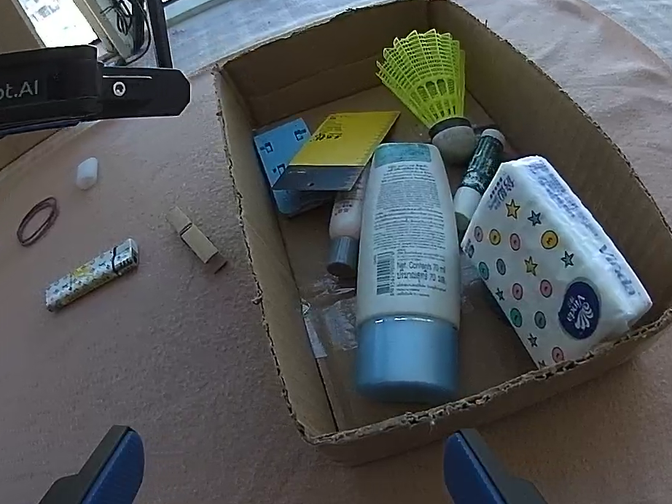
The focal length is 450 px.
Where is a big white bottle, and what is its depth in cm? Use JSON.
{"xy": [408, 248], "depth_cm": 19.6}
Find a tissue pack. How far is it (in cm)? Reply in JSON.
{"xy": [546, 261], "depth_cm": 14.1}
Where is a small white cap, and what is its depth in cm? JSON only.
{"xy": [89, 168], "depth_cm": 36.4}
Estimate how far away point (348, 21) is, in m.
0.261
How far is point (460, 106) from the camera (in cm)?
23.9
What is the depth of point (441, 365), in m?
0.173
